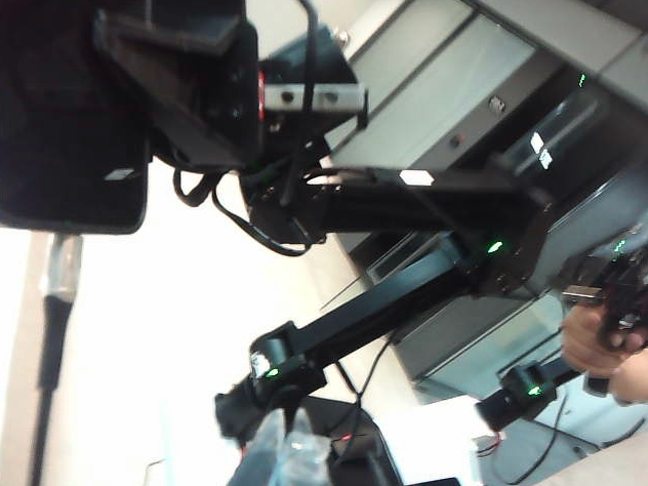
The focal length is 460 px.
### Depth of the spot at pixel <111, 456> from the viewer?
The distance between the lens and the spot at pixel <111, 456> is 1.32 m.

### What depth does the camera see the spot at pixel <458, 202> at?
From where the picture was taken, the spot at pixel <458, 202> is about 0.40 m away.

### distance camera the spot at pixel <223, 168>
The camera is separated from the spot at pixel <223, 168> by 0.22 m.

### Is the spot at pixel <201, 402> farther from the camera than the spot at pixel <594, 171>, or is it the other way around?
Checking the spot at pixel <201, 402> against the spot at pixel <594, 171>, the farther from the camera turns out to be the spot at pixel <594, 171>.

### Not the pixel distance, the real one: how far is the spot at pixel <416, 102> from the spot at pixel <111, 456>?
Going straight from the spot at pixel <416, 102> to the spot at pixel <111, 456> covers 3.40 m.

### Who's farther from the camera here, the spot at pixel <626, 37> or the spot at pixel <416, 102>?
Of the pair the spot at pixel <626, 37> and the spot at pixel <416, 102>, the one farther out is the spot at pixel <416, 102>.

